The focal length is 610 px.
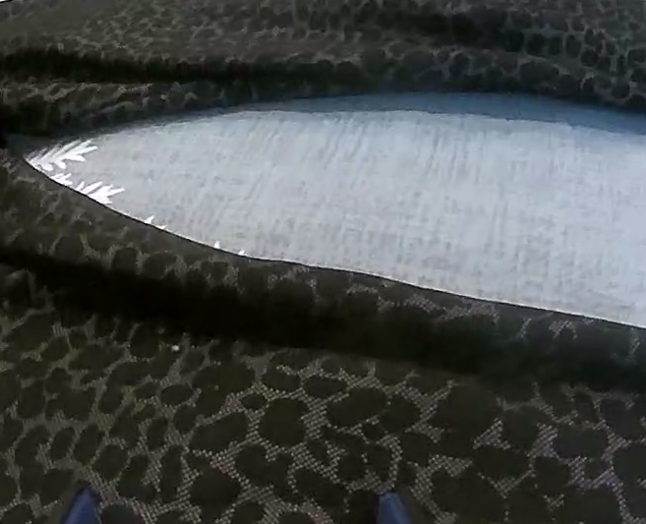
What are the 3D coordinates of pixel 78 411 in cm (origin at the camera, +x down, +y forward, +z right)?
(3.6, 13.6, -5.9)

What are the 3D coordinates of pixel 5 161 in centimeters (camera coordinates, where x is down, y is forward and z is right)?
(-4.6, 22.7, -13.0)

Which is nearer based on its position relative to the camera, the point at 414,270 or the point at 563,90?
the point at 414,270

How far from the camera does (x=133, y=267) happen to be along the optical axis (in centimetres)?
15.7

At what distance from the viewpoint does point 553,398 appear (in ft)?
0.419

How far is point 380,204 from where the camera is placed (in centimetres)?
19.3

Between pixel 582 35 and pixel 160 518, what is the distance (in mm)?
250

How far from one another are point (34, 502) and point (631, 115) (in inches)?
9.59

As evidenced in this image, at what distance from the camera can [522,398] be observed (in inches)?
5.07

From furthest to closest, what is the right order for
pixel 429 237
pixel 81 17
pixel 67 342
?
pixel 81 17 → pixel 429 237 → pixel 67 342

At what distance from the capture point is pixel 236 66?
0.782ft

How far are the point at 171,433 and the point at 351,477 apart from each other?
0.042 metres

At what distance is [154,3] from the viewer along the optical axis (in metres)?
0.315

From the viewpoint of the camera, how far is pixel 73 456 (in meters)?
0.127

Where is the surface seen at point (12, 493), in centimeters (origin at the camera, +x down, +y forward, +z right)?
(5.2, 11.9, -7.1)

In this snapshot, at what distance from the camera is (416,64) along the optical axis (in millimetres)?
225

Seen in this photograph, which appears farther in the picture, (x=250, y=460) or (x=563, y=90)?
(x=563, y=90)

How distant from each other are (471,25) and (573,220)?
0.372 ft

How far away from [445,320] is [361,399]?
28 millimetres

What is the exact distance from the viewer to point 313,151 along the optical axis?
215 millimetres

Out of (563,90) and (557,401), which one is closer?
(557,401)

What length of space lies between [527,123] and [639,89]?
0.176 feet

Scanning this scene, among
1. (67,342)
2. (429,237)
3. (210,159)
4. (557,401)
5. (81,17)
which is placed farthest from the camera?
(81,17)
